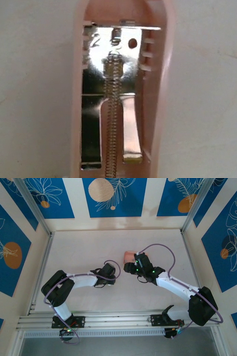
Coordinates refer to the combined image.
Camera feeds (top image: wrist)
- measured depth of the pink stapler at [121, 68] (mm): 73
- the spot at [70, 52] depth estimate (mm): 97
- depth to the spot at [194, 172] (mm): 107
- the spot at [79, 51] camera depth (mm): 62
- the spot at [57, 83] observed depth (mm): 95
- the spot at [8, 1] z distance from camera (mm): 92
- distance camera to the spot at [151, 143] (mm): 73
